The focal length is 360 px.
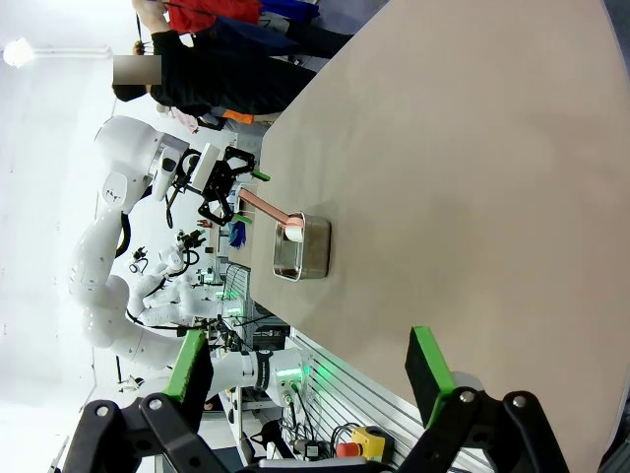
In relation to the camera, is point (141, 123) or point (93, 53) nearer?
point (141, 123)

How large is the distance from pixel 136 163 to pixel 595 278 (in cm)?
65.9

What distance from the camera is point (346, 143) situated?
0.616m

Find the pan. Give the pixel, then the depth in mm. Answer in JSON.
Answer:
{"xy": [307, 258], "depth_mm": 614}

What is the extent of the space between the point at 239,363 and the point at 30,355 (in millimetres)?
5612

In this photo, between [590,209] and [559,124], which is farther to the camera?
[559,124]

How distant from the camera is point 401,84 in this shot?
0.467 metres

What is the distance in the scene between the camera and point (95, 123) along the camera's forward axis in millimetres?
4728

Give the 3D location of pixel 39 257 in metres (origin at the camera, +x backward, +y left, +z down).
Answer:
(-4.358, 4.272, 0.240)

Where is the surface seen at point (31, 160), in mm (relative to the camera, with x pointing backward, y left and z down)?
(-4229, 4452, -1282)

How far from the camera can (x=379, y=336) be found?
47.2cm

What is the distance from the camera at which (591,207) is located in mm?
214

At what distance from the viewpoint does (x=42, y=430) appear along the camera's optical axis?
382.2cm

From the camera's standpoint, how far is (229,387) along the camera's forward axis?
1016mm

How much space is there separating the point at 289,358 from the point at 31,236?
5390 mm

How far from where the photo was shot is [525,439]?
0.074 metres

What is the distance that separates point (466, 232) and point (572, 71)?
0.192 m

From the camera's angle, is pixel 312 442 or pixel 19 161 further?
pixel 19 161
